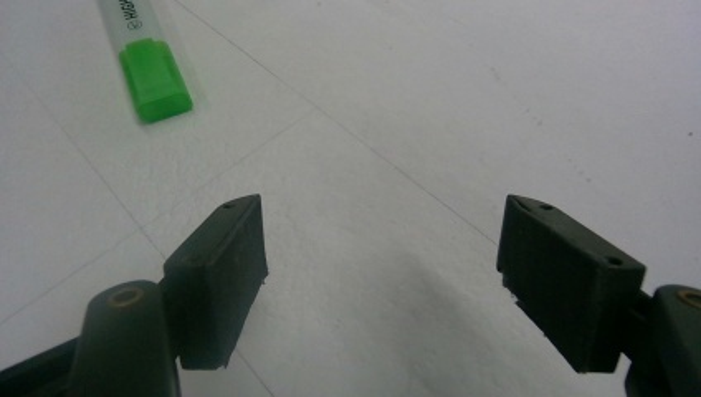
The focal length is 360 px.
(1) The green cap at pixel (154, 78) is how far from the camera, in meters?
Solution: Looks like 0.160 m.
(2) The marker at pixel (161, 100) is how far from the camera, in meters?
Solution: Looks like 0.157 m.
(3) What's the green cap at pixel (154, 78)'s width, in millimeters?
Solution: Something like 22 mm.
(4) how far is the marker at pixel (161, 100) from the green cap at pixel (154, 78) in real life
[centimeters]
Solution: About 1.3 cm.
